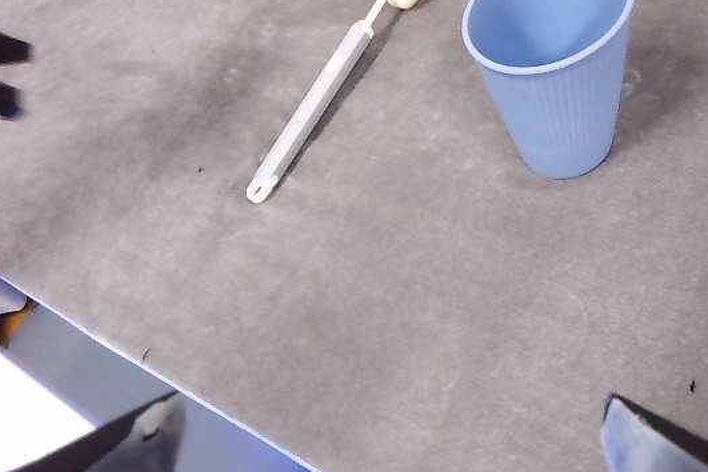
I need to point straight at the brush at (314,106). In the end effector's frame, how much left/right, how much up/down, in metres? The sideways and vertical offset from the gripper's axis to the brush at (314,106) is 0.063 m to the left and 0.038 m up.
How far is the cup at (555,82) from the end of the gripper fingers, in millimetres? That's about 211 mm.
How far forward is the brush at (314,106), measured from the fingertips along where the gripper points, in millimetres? I'd say 370 mm.
